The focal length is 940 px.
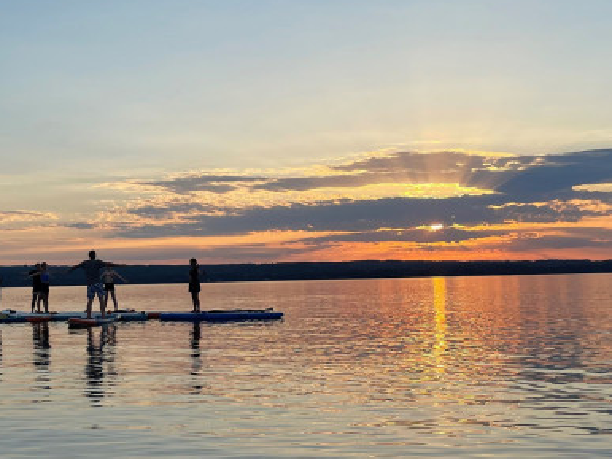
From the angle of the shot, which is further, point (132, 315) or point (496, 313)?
point (496, 313)

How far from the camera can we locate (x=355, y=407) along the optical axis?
65.9 feet

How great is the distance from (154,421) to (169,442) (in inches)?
92.9

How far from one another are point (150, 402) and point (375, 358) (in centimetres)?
1286

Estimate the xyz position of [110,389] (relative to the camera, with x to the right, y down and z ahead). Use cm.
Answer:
(-485, 400, 2294)

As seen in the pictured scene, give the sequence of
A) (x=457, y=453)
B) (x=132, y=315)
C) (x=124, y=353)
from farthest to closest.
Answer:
1. (x=132, y=315)
2. (x=124, y=353)
3. (x=457, y=453)

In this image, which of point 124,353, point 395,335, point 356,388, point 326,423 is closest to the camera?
point 326,423

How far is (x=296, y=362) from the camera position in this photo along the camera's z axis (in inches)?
1185

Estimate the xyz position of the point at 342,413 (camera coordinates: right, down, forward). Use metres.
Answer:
(0.72, 3.72, 19.13)

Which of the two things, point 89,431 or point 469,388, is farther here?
point 469,388

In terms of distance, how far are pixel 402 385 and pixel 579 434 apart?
756 cm

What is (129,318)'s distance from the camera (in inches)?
2097

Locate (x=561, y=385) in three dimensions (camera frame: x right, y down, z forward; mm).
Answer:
(6391, 3948, 24666)

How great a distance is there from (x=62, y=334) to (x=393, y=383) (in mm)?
24973

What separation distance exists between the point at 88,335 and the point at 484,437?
29994 mm

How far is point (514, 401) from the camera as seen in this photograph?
21543mm

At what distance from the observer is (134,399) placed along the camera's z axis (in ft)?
69.9

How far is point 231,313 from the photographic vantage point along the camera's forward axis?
54240mm

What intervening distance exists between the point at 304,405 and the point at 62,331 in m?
30.6

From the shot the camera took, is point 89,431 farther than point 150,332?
No

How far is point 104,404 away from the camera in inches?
804

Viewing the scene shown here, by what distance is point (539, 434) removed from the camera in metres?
17.1

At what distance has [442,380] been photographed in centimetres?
2561
